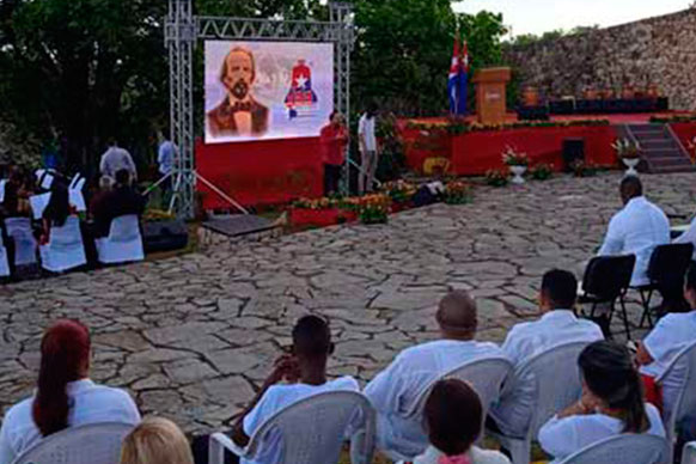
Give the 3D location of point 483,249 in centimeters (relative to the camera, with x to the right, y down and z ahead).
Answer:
(167, 21, 1087)

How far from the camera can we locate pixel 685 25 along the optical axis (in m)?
25.0

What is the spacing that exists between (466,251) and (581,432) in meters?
7.53

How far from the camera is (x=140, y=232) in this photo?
37.0 ft

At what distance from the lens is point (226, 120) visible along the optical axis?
1488 cm

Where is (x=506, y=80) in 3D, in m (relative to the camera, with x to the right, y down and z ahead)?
(3.76, -3.59, 20.78)

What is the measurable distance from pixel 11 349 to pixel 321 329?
4.46m

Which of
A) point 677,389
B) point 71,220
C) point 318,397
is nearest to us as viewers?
point 318,397

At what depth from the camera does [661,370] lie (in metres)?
4.25

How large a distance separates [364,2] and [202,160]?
7.52m

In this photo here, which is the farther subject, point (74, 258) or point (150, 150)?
point (150, 150)

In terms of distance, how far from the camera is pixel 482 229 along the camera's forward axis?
12.2 m

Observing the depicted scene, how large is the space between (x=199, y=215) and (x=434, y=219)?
4.21 metres

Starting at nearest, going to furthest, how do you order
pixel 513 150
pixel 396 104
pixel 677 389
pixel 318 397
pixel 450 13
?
pixel 318 397
pixel 677 389
pixel 513 150
pixel 450 13
pixel 396 104

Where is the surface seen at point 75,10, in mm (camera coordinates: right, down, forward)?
(-4956, -4045, 16063)

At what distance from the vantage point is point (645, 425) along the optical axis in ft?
10.9

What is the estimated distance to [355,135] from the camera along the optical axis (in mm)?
18370

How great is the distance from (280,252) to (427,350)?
7.06m

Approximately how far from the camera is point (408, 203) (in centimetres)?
1428

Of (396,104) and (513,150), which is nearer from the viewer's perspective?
(513,150)

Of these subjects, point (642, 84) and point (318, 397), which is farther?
point (642, 84)

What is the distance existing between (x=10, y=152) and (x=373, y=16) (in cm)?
1117

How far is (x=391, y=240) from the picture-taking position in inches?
455
